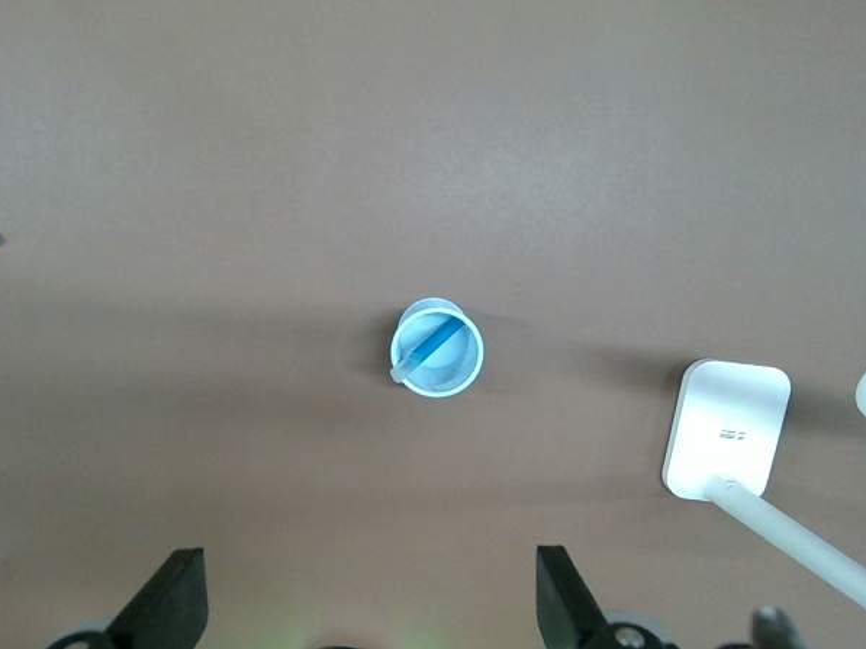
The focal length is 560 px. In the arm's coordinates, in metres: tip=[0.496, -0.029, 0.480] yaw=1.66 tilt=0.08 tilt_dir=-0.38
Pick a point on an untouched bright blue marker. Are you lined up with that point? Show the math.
Untouched bright blue marker: at (406, 366)
Going straight down, the gripper lands at: (409, 325)
Gap right in the picture: about -0.002 m
Gap up in the picture: about -0.034 m
Picture right, in the arm's axes = (cos(yaw), sin(yaw)) = (cos(1.66), sin(1.66)) = (-0.089, 0.996)
Picture up, in the arm's axes = (-sin(yaw), cos(yaw)) = (-0.996, -0.089)
Move = gap right * picture right + gap up * picture up = -0.002 * (-0.089, 0.996) + (-0.034) * (-0.996, -0.089) = (0.034, 0.001) m
Target = tip + move = (0.496, -0.029) + (0.034, 0.001) = (0.530, -0.028) m
Length of the move = sqrt(0.034^2 + 0.001^2) = 0.034 m
Lined up (within 0.02 m)? 0.034 >= 0.02, so no
